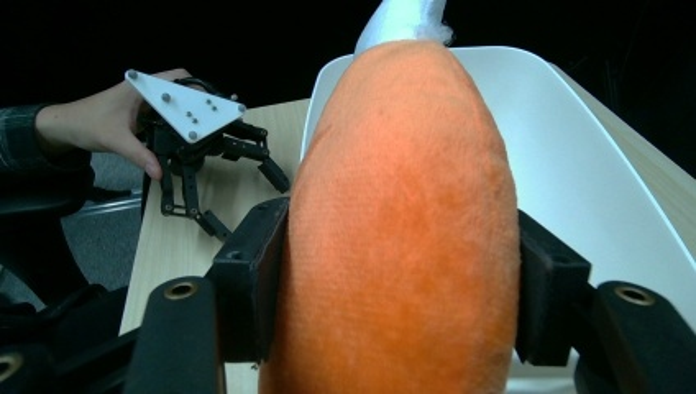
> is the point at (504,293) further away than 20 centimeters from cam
no
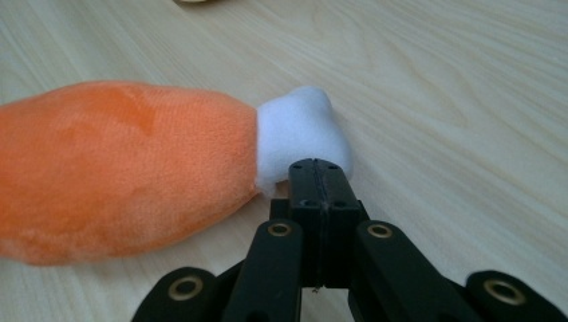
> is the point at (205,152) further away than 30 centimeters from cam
no
